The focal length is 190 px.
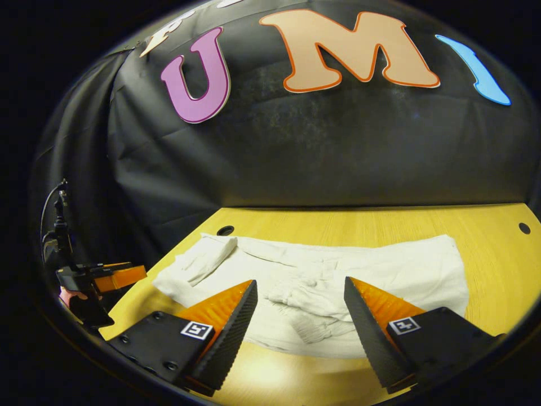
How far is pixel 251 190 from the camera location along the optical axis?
545mm

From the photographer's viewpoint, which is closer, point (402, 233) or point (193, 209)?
point (402, 233)

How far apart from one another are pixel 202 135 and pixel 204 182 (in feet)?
0.612

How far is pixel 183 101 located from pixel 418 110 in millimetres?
606

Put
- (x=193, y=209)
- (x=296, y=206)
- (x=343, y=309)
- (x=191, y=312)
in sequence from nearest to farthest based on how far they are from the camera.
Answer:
(x=191, y=312) < (x=343, y=309) < (x=296, y=206) < (x=193, y=209)

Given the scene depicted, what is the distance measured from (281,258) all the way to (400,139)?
1.265 ft

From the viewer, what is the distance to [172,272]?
1.175 ft

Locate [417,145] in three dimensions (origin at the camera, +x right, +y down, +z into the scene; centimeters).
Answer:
(31.6, -15.0, 28.0)

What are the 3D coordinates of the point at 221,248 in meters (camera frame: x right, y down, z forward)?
(-0.116, 0.117, 0.392)

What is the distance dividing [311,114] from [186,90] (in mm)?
375

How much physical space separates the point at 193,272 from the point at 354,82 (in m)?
0.569

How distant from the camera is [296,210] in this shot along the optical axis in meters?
0.537

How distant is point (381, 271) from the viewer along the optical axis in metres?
0.205

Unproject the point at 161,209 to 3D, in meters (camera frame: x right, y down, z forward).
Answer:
(-0.535, 0.031, 0.763)

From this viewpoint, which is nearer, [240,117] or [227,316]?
[227,316]

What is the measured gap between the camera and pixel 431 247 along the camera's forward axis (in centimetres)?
19.3

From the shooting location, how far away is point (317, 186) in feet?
1.489

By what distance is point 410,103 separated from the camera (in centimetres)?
23.6

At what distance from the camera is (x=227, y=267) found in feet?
1.197

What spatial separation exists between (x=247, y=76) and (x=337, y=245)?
490 mm

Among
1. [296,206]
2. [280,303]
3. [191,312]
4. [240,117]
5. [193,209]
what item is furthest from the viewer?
[193,209]

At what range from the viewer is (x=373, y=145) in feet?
1.090
